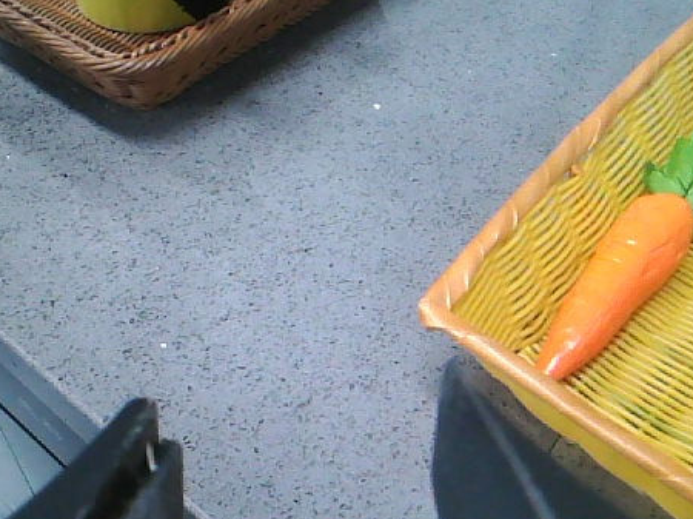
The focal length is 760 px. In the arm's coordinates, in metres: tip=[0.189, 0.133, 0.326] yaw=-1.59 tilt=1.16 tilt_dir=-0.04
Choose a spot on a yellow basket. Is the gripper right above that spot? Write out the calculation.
Yellow basket: at (678, 408)
Going straight down, the gripper lands: below the image
Offset right in the image ~ 0.184 m
Offset up in the image ~ 0.142 m
Image right, in the arm's axes = (cos(yaw), sin(yaw)) = (cos(-1.59), sin(-1.59)) = (-0.019, -1.000)
Image up, in the arm's axes = (-sin(yaw), cos(yaw)) = (1.000, -0.019)
Move = offset right * image right + offset up * image up = 0.184 * (-0.019, -1.000) + 0.142 * (1.000, -0.019) = (0.139, -0.187) m
Goal = tip + move = (0.189, 0.133) + (0.139, -0.187) = (0.328, -0.054) m
Length of the move = sqrt(0.139**2 + (-0.187)**2) = 0.233 m
Lined up (within 0.02 m)? 0.233 >= 0.02, so no
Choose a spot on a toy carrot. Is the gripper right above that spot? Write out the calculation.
Toy carrot: at (639, 251)
Going straight down, the gripper lands: below the image
Offset right in the image ~ 0.177 m
Offset up in the image ~ 0.210 m
Image right, in the arm's axes = (cos(yaw), sin(yaw)) = (cos(-1.59), sin(-1.59)) = (-0.019, -1.000)
Image up, in the arm's axes = (-sin(yaw), cos(yaw)) = (1.000, -0.019)
Move = offset right * image right + offset up * image up = 0.177 * (-0.019, -1.000) + 0.210 * (1.000, -0.019) = (0.207, -0.181) m
Goal = tip + move = (0.189, 0.133) + (0.207, -0.181) = (0.396, -0.048) m
Length of the move = sqrt(0.207**2 + (-0.181)**2) = 0.275 m
Lined up (within 0.02 m)? 0.275 >= 0.02, so no
